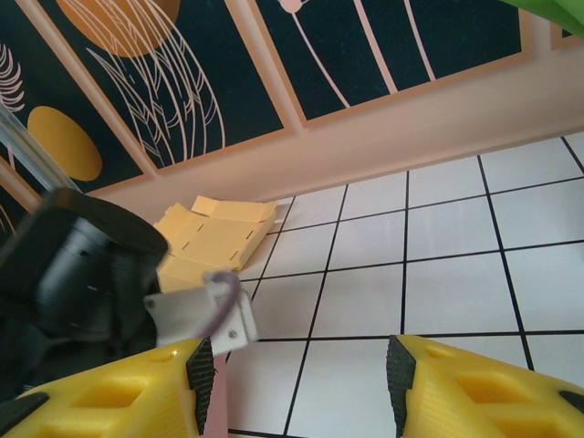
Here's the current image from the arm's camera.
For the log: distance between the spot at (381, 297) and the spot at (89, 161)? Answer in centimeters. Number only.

71.3

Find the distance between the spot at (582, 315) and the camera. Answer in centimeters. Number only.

29.1

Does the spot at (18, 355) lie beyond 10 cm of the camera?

yes

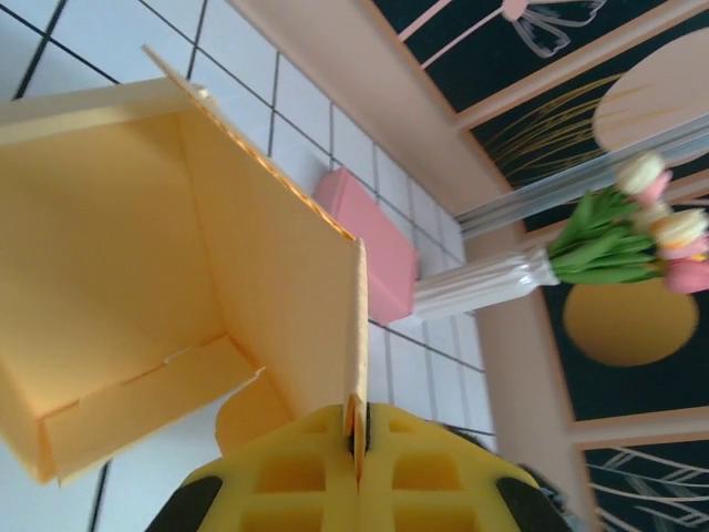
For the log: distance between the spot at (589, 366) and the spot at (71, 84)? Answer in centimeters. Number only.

75.4

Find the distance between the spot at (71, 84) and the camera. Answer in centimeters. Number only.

29.7

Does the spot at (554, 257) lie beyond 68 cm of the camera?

no

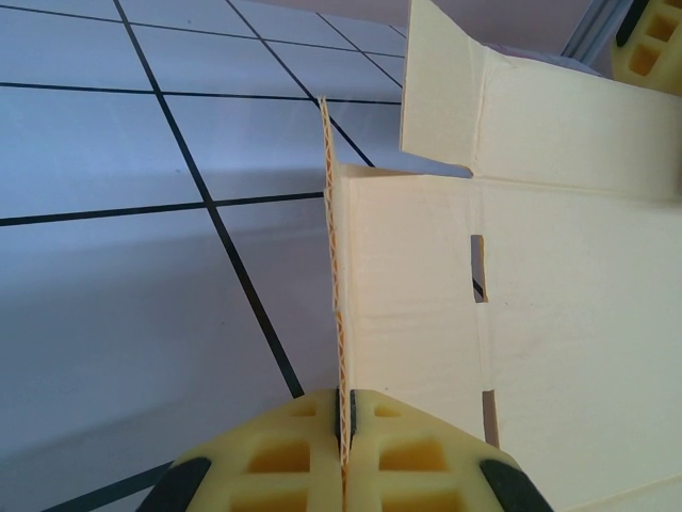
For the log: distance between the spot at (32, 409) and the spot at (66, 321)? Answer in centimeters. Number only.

2.7

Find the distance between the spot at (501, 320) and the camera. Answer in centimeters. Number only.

12.7

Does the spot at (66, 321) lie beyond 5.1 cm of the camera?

yes

